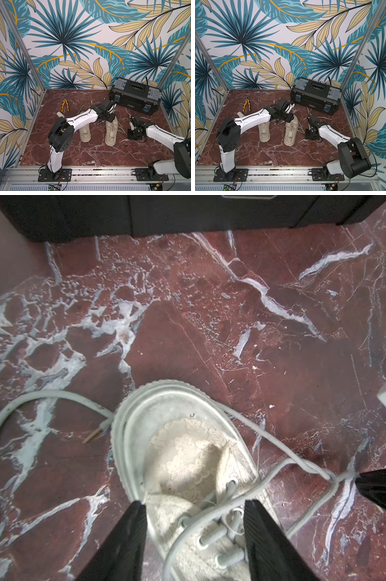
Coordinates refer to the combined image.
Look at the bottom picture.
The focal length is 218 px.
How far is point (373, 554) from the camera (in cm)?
22.0
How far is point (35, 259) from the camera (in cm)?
19.5
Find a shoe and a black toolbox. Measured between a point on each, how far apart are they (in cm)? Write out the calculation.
Shoe: pixel (180, 427), depth ≈ 15.2 cm
Black toolbox: pixel (153, 212), depth ≈ 19.2 cm
Difference in the image plane ≈ 17.2 cm
Depth difference = 19.2 − 15.2 = 4.0 cm
Distance = √(difference in the image plane² + depth difference²) = √(17.2² + 4.0²) = 17.7 cm
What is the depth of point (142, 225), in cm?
20.3
